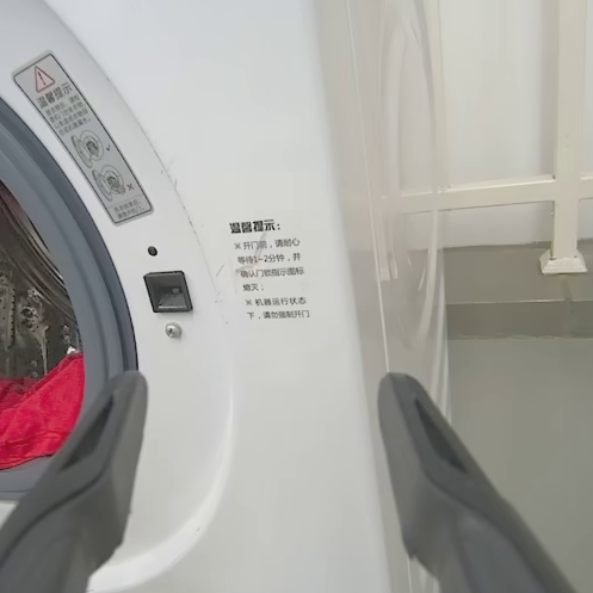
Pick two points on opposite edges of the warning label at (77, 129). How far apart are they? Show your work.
Real size ≈ 8.4 cm
Endpoints: (31, 63), (137, 215)
Apparent size = sqrt((137 - 31)^2 + (215 - 63)^2) = 185 px
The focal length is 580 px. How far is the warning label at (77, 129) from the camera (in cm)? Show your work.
Depth = focal length * real size / apparent size = 580 * 8.4 / 185 = 26.3 cm
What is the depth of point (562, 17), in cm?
81.9
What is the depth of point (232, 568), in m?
0.346
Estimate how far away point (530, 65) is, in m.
0.890
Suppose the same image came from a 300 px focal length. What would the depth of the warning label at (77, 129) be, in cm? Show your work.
Depth = focal length * real size / apparent size = 300 * 8.4 / 185 = 13.6 cm
